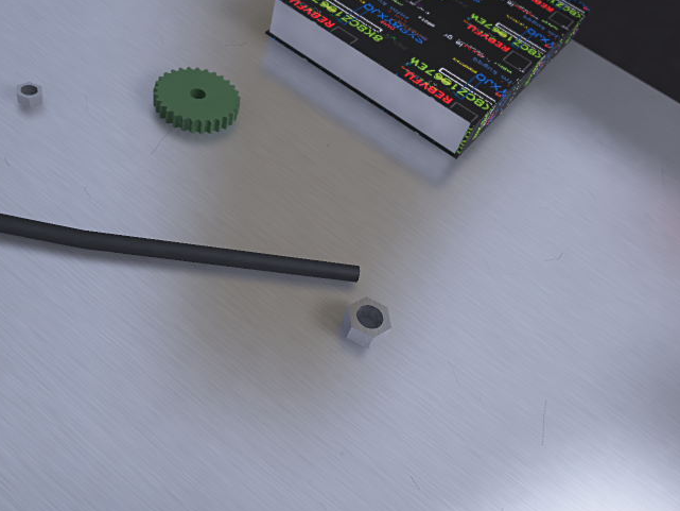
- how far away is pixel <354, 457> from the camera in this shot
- The camera is 21.2 centimeters from pixel <354, 457>.
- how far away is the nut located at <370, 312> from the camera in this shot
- The camera is 24.6 centimeters from the nut located at <370, 312>.
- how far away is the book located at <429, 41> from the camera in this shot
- The camera is 34.3 centimeters from the book located at <429, 41>.
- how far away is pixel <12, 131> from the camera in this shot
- The camera is 26.2 centimeters from pixel <12, 131>.
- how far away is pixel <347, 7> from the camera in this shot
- The camera is 34.3 centimeters from pixel <347, 7>.
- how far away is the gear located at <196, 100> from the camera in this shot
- The camera is 29.2 centimeters from the gear located at <196, 100>.
